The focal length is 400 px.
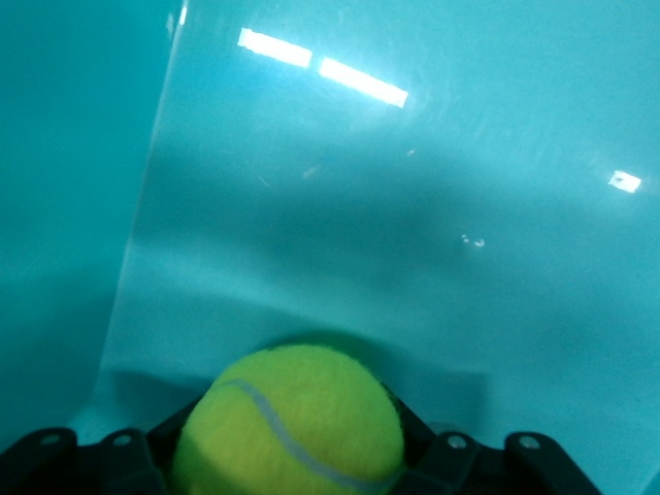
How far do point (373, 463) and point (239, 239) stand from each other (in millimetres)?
80

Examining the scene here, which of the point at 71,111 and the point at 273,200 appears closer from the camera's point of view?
the point at 71,111

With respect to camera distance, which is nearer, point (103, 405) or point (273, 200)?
point (273, 200)

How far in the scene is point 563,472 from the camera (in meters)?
0.09

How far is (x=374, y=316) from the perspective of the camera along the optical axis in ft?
0.47

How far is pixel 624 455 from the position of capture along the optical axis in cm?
15.8

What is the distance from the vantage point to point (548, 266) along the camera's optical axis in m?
0.14

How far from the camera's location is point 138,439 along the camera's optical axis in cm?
10.4

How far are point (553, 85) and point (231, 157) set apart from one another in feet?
0.34

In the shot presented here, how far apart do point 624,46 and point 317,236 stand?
109mm

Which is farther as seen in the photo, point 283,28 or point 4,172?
point 283,28

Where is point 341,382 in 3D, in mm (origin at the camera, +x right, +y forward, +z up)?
(3, 114, -38)

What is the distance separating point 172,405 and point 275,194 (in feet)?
0.30

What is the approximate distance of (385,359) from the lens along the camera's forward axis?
148mm

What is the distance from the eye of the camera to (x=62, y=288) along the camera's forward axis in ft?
0.37

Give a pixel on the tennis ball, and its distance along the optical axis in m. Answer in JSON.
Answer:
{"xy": [293, 423], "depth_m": 0.099}

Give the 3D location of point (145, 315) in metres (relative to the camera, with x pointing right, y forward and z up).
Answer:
(-0.067, 0.144, -0.024)

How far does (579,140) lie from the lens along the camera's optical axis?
12.6 centimetres
